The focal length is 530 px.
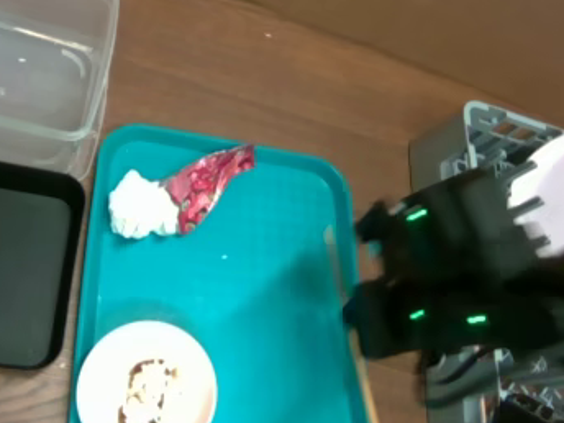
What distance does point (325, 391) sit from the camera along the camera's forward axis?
22.31 inches

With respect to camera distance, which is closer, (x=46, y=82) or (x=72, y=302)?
(x=72, y=302)

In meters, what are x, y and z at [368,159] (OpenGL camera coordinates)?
(0.112, 0.068, -0.719)

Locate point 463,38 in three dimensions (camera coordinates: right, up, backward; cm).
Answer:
(25.4, 24.4, -77.9)

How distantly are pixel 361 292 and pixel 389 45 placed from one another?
0.463m

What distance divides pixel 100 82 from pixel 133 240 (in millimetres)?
159

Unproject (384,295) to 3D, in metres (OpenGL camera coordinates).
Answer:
(0.086, -0.072, -0.457)

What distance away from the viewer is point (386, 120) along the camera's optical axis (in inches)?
29.97

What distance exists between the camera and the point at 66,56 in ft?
1.905

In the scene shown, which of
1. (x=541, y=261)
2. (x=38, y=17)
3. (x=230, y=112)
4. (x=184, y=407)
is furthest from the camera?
(x=230, y=112)

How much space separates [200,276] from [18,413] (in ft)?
0.700

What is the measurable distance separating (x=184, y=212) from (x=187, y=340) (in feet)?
0.453

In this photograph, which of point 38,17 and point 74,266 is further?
point 38,17

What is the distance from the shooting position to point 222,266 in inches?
22.43

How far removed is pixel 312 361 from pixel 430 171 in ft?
0.982

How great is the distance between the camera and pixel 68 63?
579mm

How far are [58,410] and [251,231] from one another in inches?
10.60

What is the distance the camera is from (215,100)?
0.651 metres

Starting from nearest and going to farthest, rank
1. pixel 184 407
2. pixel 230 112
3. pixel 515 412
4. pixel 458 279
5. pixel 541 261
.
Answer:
1. pixel 515 412
2. pixel 541 261
3. pixel 458 279
4. pixel 184 407
5. pixel 230 112

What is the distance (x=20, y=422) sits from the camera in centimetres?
43.5

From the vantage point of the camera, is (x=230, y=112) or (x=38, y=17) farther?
(x=230, y=112)

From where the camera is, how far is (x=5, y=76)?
1.779 feet

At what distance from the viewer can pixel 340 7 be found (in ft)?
2.427
